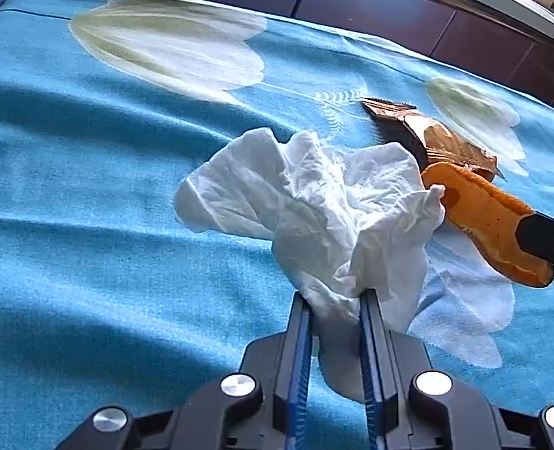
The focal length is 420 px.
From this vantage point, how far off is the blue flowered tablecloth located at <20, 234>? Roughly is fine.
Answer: roughly 161 mm
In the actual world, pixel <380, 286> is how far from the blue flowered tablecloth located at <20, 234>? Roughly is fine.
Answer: roughly 150 mm
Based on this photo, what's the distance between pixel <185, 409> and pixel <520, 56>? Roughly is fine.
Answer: roughly 1129 mm
